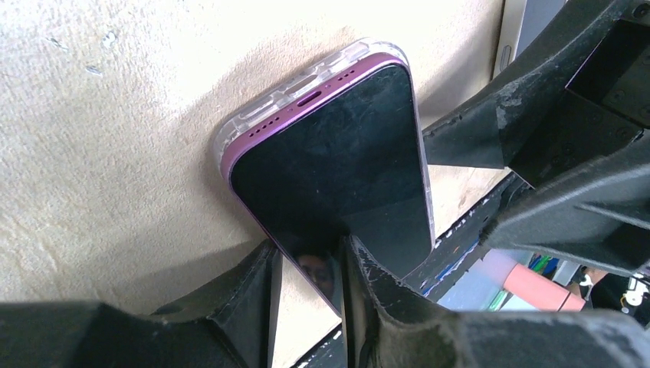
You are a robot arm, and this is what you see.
The phone seen at (338, 146) closer than 0.025 m to the fingertips? -> No.
